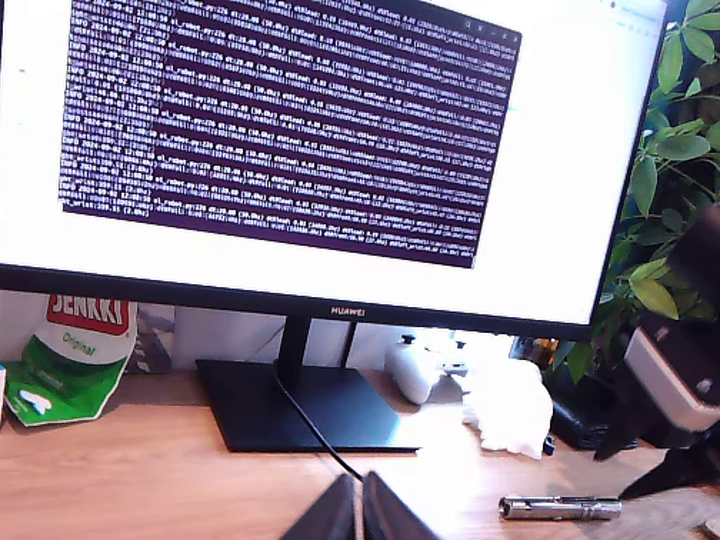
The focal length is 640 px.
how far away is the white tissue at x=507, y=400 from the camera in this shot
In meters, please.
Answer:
That's 0.670 meters.
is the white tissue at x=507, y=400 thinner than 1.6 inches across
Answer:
No.
